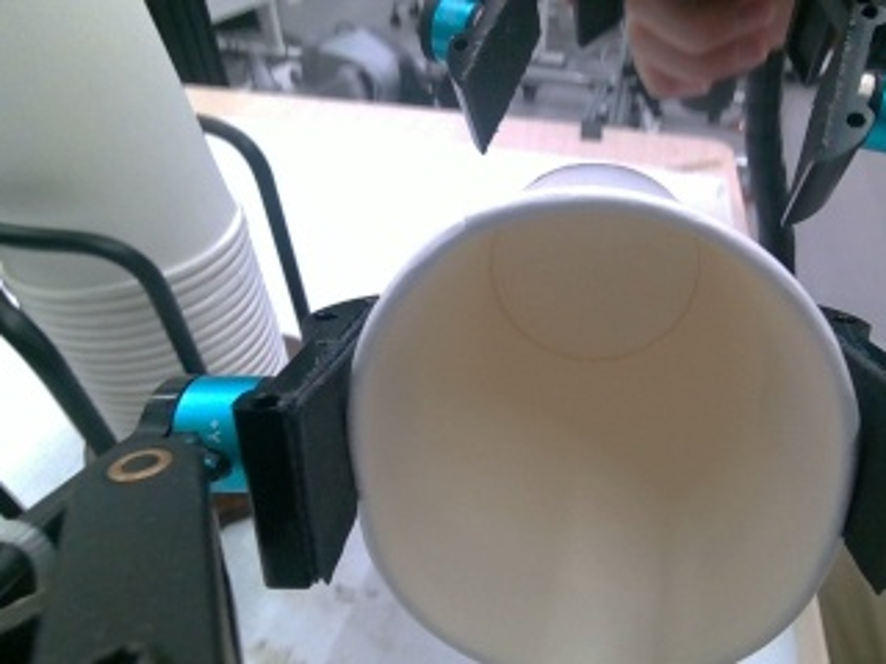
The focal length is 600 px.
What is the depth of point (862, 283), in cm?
148.5
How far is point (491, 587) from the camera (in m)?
0.080
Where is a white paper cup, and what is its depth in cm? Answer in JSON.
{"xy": [602, 410], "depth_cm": 10.9}
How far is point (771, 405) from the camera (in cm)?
7.8
